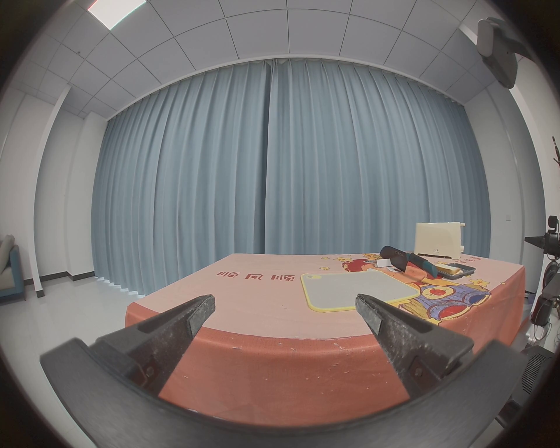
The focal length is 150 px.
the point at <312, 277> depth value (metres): 0.41
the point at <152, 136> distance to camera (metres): 1.36
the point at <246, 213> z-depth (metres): 1.24
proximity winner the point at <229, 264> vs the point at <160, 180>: point at <229, 264>
